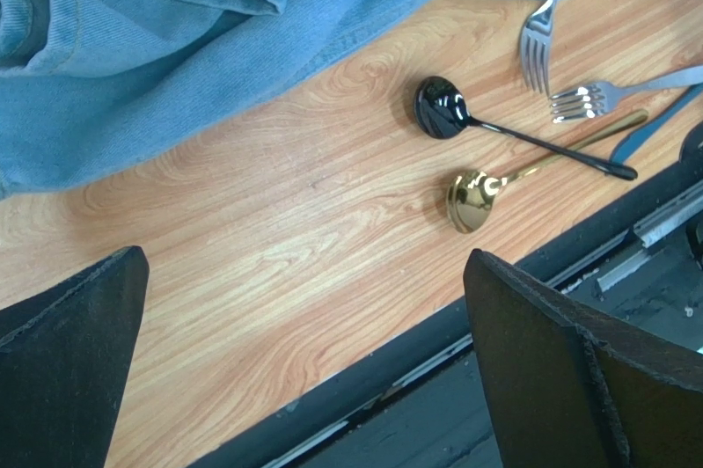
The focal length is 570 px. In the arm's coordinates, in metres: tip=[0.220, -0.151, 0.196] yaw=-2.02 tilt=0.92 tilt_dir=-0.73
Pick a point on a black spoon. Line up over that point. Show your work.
Black spoon: pixel (443, 115)
Where the gripper would land: (193, 224)
Error right in the picture: about 0.152 m
Error up in the picture: about 0.068 m
Picture right, in the arm's axes = (cos(yaw), sin(yaw)) = (cos(-2.02), sin(-2.02)) = (-0.434, -0.901)
Picture up, in the arm's axes = (-sin(yaw), cos(yaw)) = (0.901, -0.434)
Move = error right * picture right + error up * picture up = 0.152 * (-0.434, -0.901) + 0.068 * (0.901, -0.434) = (-0.005, -0.166) m
Target = tip + move = (0.220, -0.151) + (-0.005, -0.166) = (0.215, -0.317) m
Length of the move = sqrt((-0.005)^2 + (-0.166)^2) = 0.166 m
Lined up to begin with (within 0.02 m)? 0.166 >= 0.02, so no
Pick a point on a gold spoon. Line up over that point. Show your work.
Gold spoon: pixel (473, 188)
Where the gripper would land: (193, 224)
Error right in the picture: about 0.178 m
Error up in the picture: about 0.022 m
Picture right, in the arm's axes = (cos(yaw), sin(yaw)) = (cos(-2.02), sin(-2.02)) = (-0.434, -0.901)
Picture up, in the arm's axes = (-sin(yaw), cos(yaw)) = (0.901, -0.434)
Move = error right * picture right + error up * picture up = 0.178 * (-0.434, -0.901) + 0.022 * (0.901, -0.434) = (-0.057, -0.170) m
Target = tip + move = (0.220, -0.151) + (-0.057, -0.170) = (0.163, -0.321) m
Length of the move = sqrt((-0.057)^2 + (-0.170)^2) = 0.179 m
Lined up to begin with (within 0.02 m)? 0.179 >= 0.02, so no
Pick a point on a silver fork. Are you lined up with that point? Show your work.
Silver fork: pixel (536, 32)
Where the gripper would land: (193, 224)
Error right in the picture: about 0.241 m
Error up in the picture: about 0.135 m
Picture right, in the arm's axes = (cos(yaw), sin(yaw)) = (cos(-2.02), sin(-2.02)) = (-0.434, -0.901)
Picture up, in the arm's axes = (-sin(yaw), cos(yaw)) = (0.901, -0.434)
Move = error right * picture right + error up * picture up = 0.241 * (-0.434, -0.901) + 0.135 * (0.901, -0.434) = (0.017, -0.276) m
Target = tip + move = (0.220, -0.151) + (0.017, -0.276) = (0.237, -0.427) m
Length of the move = sqrt(0.017^2 + (-0.276)^2) = 0.277 m
Lined up (within 0.02 m)? 0.277 >= 0.02, so no
